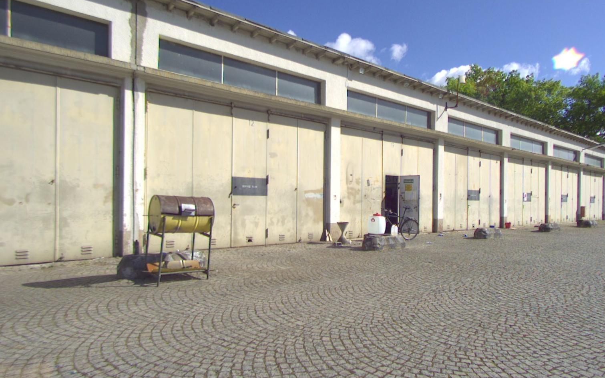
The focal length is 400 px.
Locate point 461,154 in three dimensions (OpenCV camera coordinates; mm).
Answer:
(6983, -1475, 17412)

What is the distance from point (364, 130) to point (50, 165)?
29.9 feet

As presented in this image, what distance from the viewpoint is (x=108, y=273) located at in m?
6.99

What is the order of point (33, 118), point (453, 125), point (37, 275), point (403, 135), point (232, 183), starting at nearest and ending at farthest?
point (37, 275) < point (33, 118) < point (232, 183) < point (403, 135) < point (453, 125)

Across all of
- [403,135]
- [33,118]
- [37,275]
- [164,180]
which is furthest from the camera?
[403,135]

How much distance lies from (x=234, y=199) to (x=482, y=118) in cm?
1331

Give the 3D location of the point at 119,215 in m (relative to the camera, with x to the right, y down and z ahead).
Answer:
(-3.91, 0.54, 8.57)

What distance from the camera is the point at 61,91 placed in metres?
7.95

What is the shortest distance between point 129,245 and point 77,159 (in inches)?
77.4

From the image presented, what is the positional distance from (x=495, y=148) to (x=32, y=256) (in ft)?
61.7

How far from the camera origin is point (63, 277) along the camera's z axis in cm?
670

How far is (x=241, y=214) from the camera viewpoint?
34.3 ft

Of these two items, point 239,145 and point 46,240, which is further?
point 239,145

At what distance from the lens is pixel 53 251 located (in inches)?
307

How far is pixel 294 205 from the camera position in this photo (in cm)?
1150

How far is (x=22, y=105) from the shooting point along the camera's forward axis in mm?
7556

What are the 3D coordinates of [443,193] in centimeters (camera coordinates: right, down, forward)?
(579, 19, 1623)

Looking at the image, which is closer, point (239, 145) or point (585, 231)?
point (239, 145)

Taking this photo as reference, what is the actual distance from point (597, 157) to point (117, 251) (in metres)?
34.0

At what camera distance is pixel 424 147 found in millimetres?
15664

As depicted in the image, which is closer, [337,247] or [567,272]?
[567,272]

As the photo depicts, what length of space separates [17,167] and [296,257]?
5.69 m

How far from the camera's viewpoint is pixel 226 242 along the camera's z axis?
33.4ft
